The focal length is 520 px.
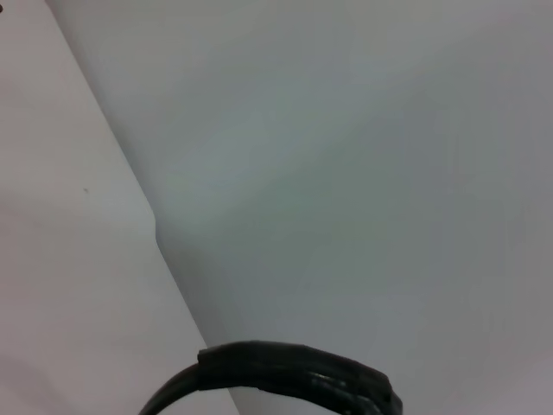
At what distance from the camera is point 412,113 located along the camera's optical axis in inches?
19.44

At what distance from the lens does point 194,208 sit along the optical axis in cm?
57.6

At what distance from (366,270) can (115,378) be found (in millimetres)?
232

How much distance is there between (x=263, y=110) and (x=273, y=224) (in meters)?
0.13

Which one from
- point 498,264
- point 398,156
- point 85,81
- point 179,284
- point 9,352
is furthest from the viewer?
point 85,81

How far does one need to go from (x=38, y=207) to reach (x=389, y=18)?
0.37 metres

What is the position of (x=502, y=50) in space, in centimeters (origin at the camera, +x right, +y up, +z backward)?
(19.6, 14.1, -47.2)

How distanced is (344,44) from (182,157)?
218mm

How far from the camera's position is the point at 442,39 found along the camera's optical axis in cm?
49.8

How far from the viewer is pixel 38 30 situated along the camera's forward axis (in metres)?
0.66

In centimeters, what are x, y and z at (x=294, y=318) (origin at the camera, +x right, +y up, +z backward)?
(1.1, -10.5, -49.8)

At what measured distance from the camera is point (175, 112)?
619 mm

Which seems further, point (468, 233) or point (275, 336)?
point (275, 336)

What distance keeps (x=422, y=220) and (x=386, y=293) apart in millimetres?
72

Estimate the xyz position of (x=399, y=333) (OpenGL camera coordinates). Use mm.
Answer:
(101, -108, -454)

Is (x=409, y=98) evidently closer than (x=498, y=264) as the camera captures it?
No

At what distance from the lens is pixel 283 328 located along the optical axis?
50.0 centimetres

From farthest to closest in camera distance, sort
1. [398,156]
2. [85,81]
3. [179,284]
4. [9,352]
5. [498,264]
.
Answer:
[85,81]
[179,284]
[398,156]
[498,264]
[9,352]

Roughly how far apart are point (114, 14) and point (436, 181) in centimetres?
48.8

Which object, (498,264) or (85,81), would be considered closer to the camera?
(498,264)

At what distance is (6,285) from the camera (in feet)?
1.13

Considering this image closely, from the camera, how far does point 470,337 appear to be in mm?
430

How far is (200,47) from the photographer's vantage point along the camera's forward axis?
625 mm
